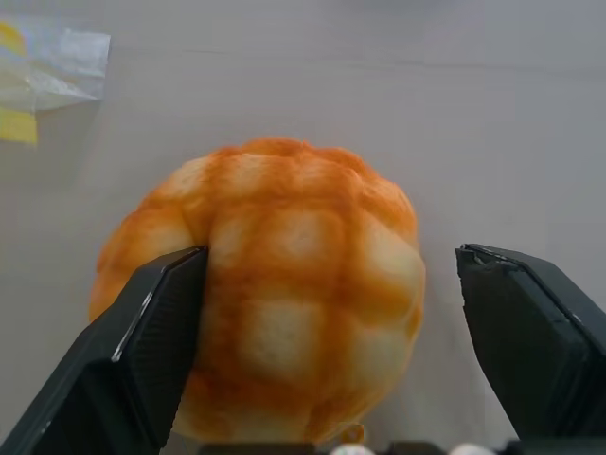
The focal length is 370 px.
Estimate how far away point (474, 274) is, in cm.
8.6
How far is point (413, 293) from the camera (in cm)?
8.3
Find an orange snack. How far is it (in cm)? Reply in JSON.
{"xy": [275, 294], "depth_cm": 7.9}
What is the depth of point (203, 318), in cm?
8.5
